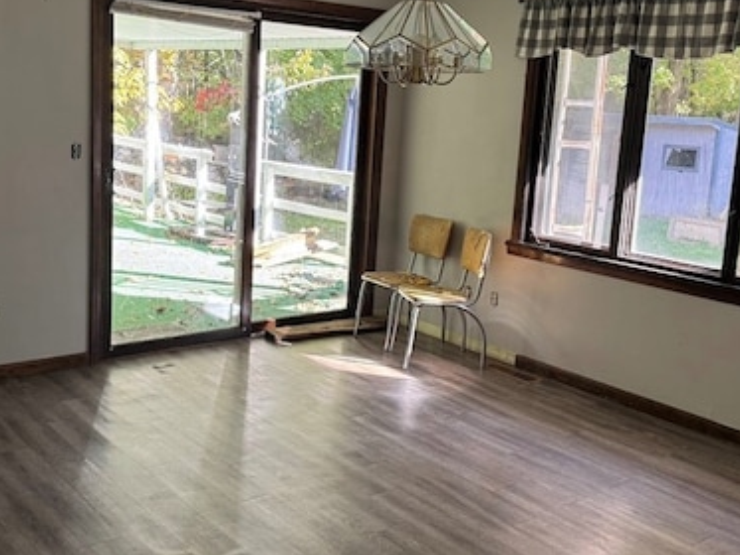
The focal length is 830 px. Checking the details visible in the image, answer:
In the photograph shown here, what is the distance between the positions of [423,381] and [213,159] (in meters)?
1.79

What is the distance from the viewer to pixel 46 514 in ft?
9.68

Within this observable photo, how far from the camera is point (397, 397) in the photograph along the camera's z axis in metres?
4.41

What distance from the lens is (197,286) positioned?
504 centimetres

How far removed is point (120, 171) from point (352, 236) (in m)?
1.78

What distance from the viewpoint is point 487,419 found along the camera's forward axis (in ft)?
13.8

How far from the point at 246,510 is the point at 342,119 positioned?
3068 millimetres

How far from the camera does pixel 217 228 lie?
16.5 feet

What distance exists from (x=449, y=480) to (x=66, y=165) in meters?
2.49

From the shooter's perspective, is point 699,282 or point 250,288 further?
point 250,288

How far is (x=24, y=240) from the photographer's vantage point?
165 inches

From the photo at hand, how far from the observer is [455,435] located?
397cm

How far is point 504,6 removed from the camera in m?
4.94

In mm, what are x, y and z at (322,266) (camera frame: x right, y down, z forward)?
(-329, -79, 5690)

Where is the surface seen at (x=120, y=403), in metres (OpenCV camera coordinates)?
(-1.21, 0.61, 4.02)

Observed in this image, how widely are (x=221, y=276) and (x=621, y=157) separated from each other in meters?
2.44

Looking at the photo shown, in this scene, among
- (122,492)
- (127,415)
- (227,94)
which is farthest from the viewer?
(227,94)

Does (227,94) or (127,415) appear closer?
(127,415)

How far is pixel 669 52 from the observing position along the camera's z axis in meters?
4.09

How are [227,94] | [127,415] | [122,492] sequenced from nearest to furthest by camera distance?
[122,492], [127,415], [227,94]

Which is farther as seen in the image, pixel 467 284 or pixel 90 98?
pixel 467 284

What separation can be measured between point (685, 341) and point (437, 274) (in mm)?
1757

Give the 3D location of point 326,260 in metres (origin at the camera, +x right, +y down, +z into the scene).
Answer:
(-0.30, -0.12, 5.69)
